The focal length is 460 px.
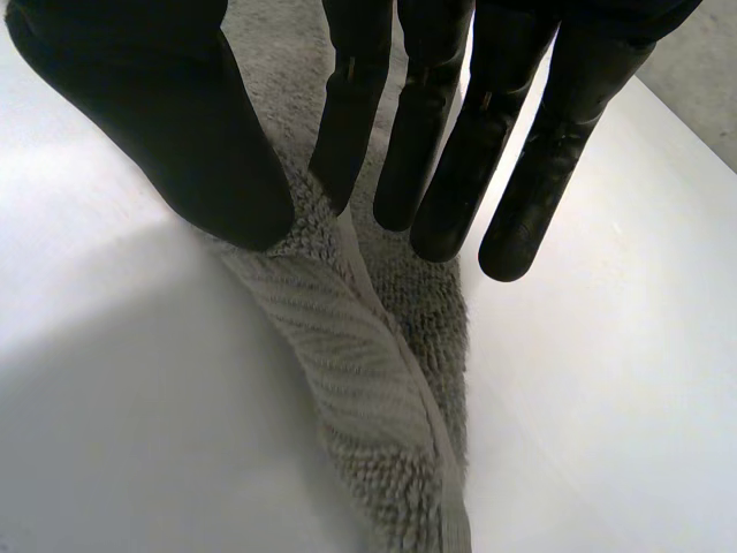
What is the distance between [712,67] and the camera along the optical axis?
509mm

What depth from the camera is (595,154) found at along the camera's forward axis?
37.7 cm
